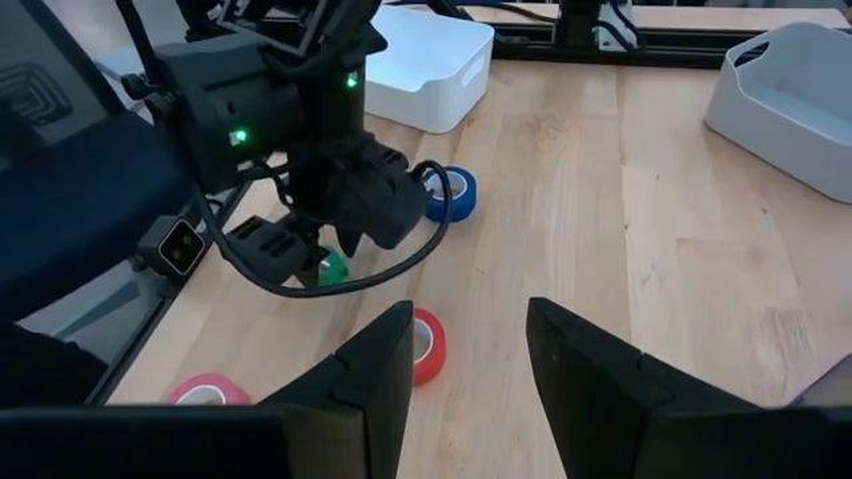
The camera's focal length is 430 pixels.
Question: Would a 400 millimeters advance of the gripper push its fingertips past the spot where they're even with the red tape at pixel 427,325?
Answer: yes

Question: Should the red tape at pixel 427,325 go down or up in the frame in order to reach the blue tape roll at pixel 462,181?
Answer: up

Question: what side of the red tape at pixel 427,325 is the gripper on, horizontally speaking, in this image?
Answer: right

Question: Would going 630 millimeters forward take the gripper's fingertips beyond the blue tape roll at pixel 462,181?
Answer: yes

